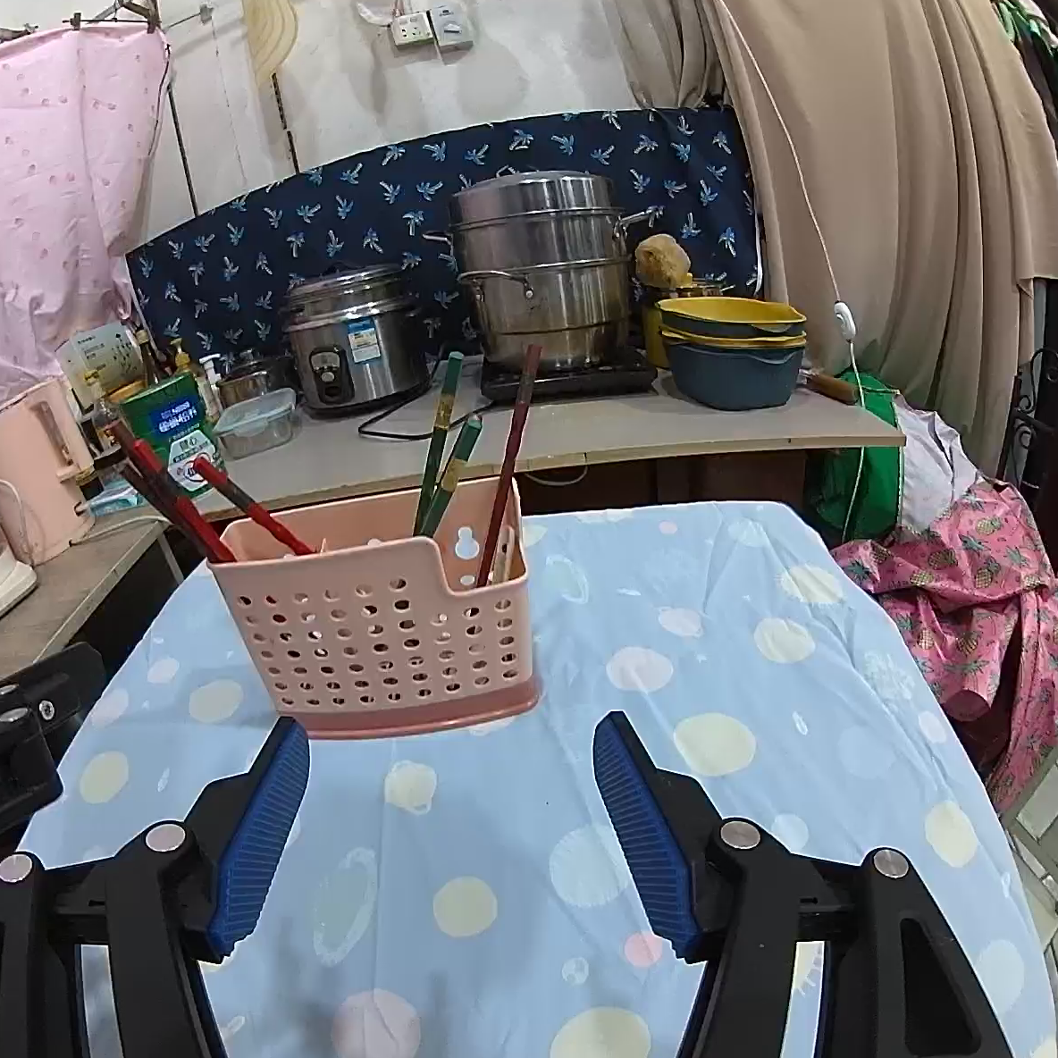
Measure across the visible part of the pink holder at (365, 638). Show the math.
Actual size: about 17.7 cm
Edge pixels: (243, 638), (527, 593)
Size in pixels = sqrt((527 - 243)^2 + (638 - 593)^2) = 288 px
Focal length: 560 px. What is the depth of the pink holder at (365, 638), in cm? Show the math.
Distance from the camera = focal length * actual size / size in pixels = 560 * 17.7 / 288 = 34.4 cm
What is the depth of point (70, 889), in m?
0.063
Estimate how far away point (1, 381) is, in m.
0.710
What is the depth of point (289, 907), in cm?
26.7
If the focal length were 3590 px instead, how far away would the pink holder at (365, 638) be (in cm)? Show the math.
Distance from the camera = focal length * actual size / size in pixels = 3590 * 17.7 / 288 = 220.6 cm
